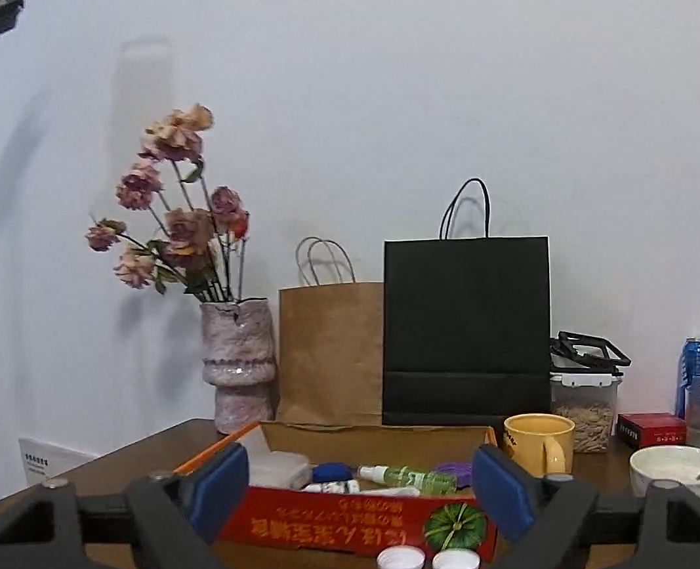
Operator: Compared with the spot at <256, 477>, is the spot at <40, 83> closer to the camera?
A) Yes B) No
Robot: B) No
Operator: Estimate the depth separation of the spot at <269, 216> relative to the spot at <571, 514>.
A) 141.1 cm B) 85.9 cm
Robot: B) 85.9 cm
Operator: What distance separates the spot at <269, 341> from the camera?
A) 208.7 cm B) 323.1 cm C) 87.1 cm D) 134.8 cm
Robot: C) 87.1 cm
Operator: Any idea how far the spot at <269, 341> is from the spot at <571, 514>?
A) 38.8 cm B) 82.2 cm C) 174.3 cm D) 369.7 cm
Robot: B) 82.2 cm
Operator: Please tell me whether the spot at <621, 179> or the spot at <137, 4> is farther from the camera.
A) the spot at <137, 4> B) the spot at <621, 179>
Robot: A) the spot at <137, 4>
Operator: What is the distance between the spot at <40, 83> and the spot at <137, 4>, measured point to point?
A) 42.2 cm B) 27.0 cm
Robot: A) 42.2 cm
